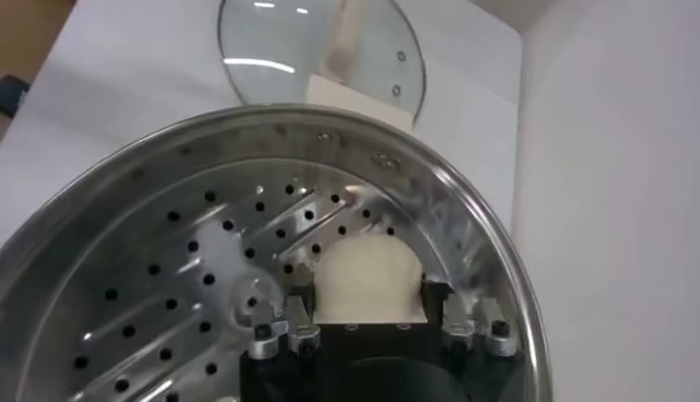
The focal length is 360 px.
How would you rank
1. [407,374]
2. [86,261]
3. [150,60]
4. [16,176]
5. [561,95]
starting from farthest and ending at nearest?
1. [561,95]
2. [150,60]
3. [16,176]
4. [86,261]
5. [407,374]

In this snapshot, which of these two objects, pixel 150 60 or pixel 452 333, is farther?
pixel 150 60

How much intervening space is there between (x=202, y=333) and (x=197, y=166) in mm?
102

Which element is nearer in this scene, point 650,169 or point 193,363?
point 193,363

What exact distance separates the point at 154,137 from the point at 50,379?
133mm

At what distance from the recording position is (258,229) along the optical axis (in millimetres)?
244

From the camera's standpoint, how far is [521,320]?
0.767ft

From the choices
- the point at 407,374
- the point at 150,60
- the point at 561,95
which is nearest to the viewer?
the point at 407,374

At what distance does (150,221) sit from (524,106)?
1.931 feet

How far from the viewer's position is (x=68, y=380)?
0.185 metres

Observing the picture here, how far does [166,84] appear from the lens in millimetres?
386

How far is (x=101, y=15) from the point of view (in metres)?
0.375

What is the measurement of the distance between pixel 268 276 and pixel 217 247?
1.50 inches

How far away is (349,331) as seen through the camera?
0.510 feet

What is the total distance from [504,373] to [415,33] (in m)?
0.524

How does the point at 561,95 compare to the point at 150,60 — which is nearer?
the point at 150,60

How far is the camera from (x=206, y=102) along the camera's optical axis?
398 millimetres

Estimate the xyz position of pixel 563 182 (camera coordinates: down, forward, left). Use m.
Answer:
(-0.034, 0.498, -0.294)

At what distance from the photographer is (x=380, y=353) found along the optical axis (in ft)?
0.472

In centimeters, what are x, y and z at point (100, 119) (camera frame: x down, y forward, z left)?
(-8.7, 35.4, 25.1)

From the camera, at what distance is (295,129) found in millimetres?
229

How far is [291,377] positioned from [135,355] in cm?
12.3

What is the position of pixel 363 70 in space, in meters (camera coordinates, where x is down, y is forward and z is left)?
(-0.185, 0.485, -0.015)
